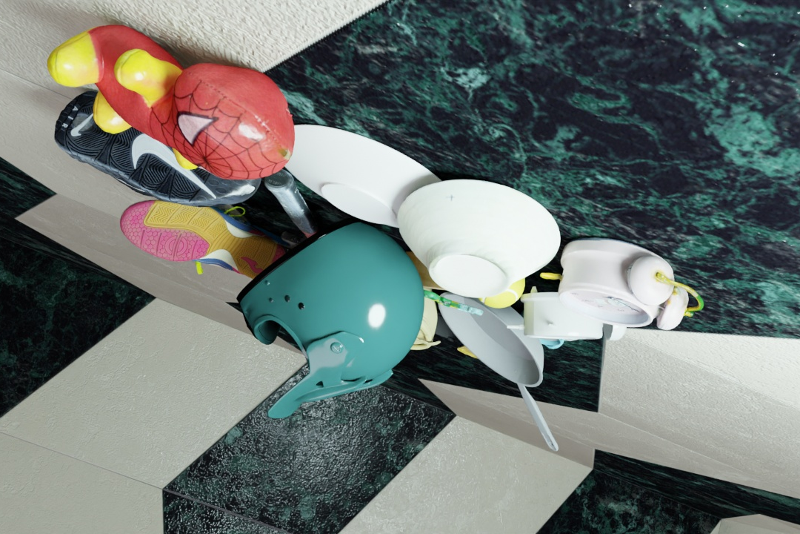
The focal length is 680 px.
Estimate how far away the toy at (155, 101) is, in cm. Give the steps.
Edge pixels: (47, 59), (294, 143)
True size ≈ 23.9 cm
Apparent size = √((294 - 47)² + (143 - 59)²) = 261 px
Distance from the camera = focal length × true size / apparent size = 680 × 23.9 / 261 = 62.3 cm
